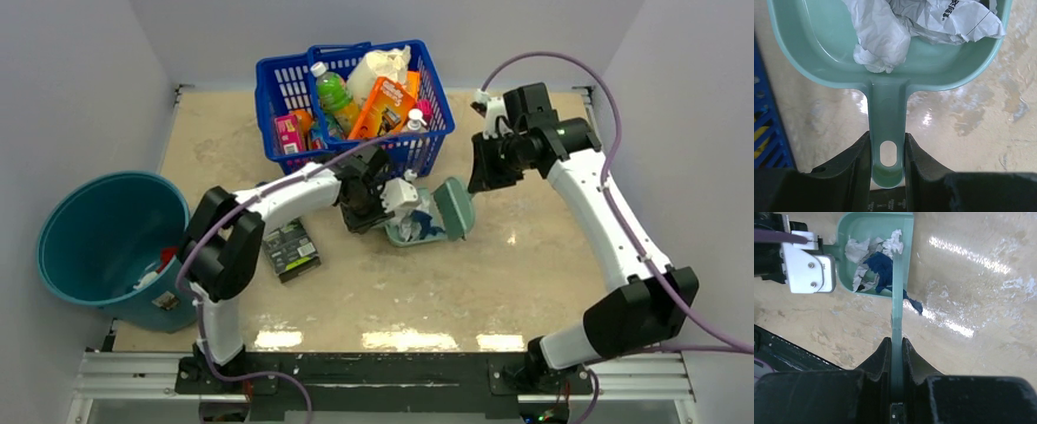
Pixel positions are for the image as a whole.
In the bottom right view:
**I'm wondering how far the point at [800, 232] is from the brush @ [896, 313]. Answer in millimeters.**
It's about 125mm.

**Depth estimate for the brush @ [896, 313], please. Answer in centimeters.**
The brush @ [896, 313] sits about 15.6cm away.

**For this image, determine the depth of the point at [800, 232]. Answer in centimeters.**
The point at [800, 232] sits about 17.0cm away.

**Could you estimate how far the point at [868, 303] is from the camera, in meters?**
Close to 0.377m.

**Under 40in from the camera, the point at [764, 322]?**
Yes.

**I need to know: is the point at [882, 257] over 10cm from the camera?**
Yes.

